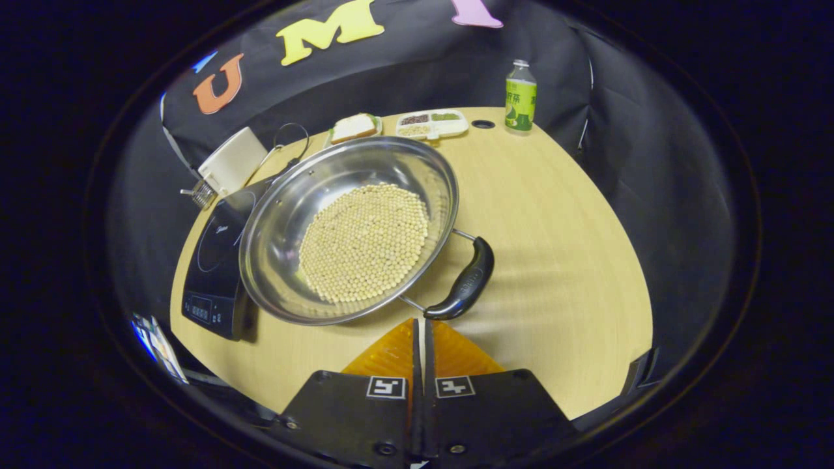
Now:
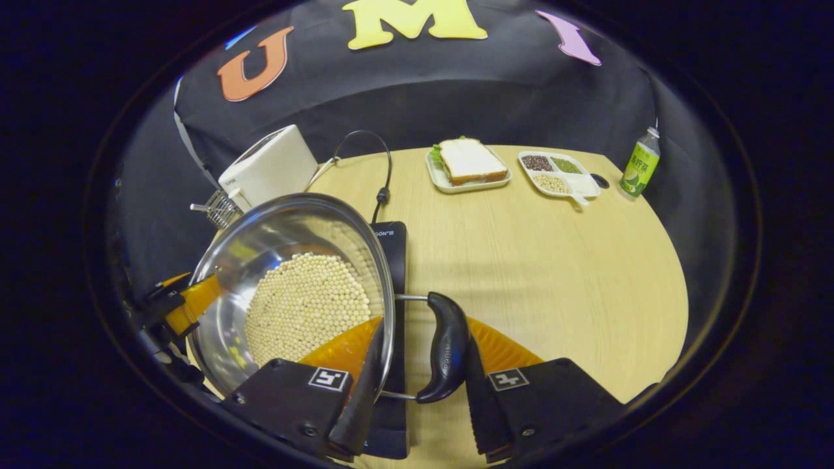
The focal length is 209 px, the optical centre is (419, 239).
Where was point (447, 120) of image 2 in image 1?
[360, 104]
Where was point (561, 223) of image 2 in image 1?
hidden
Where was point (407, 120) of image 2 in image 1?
[330, 109]
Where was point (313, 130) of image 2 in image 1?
[266, 128]
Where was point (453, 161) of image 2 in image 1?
[338, 131]
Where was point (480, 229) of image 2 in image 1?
hidden
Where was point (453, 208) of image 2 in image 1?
hidden
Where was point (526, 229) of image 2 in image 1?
hidden
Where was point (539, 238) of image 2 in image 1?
hidden
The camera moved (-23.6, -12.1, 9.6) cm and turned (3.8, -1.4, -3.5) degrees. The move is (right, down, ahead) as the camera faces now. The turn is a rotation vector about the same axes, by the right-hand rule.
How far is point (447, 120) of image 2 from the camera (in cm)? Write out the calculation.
Match in image 1: (360, 104)
Lens distortion: too large to triangulate
Depth: about 50.4 cm
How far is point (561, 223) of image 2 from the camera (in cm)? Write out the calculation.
Match in image 1: hidden, so can't triangulate
Depth: about 28.7 cm
